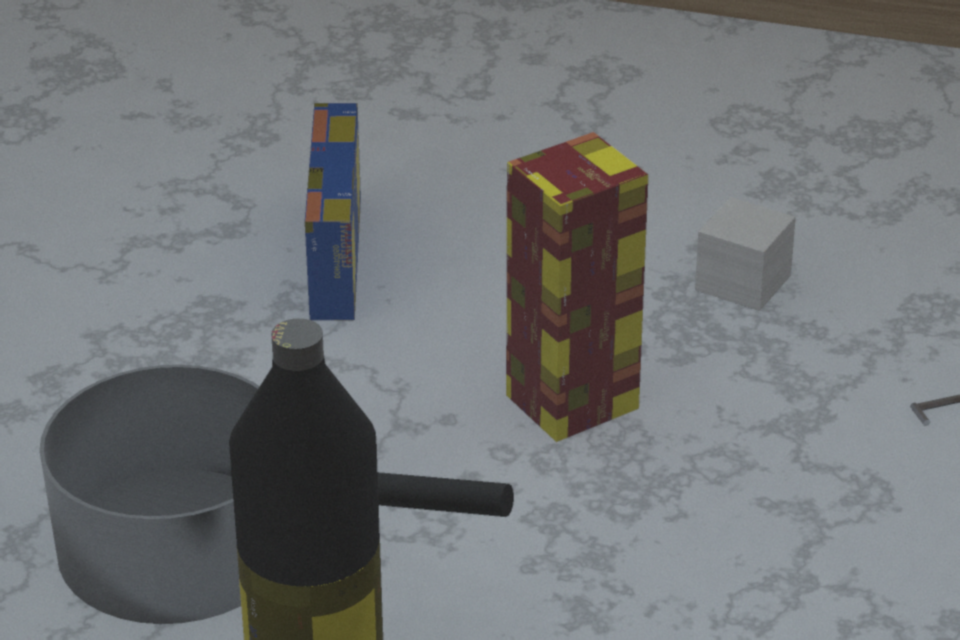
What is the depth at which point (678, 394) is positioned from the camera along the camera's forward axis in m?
1.974

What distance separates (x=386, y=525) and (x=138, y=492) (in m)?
0.182

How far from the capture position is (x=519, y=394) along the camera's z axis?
1952 millimetres

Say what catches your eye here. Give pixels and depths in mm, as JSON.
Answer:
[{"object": "pot", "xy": [175, 469], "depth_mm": 1896}, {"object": "block", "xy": [744, 253], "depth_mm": 2039}]

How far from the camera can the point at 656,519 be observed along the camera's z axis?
1.855 meters

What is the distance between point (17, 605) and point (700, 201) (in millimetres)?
711

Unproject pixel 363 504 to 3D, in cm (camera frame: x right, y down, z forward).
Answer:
(-6.9, 11.0, 155.3)

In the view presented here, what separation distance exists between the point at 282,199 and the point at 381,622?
0.642 meters

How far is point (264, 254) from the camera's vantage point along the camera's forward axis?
212.9cm

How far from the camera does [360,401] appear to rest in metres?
1.969

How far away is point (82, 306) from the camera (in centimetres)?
207.0

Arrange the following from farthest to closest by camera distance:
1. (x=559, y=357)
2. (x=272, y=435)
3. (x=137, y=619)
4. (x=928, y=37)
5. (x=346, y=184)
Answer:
(x=928, y=37) → (x=346, y=184) → (x=559, y=357) → (x=137, y=619) → (x=272, y=435)

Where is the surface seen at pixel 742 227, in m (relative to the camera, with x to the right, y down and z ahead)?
(0.207, -0.073, 2.055)

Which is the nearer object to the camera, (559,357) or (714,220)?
(559,357)

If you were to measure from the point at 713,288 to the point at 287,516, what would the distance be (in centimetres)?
63.3

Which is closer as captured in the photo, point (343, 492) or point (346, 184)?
point (343, 492)

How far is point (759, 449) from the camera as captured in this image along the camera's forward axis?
6.298 feet

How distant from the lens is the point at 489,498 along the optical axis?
5.534 ft
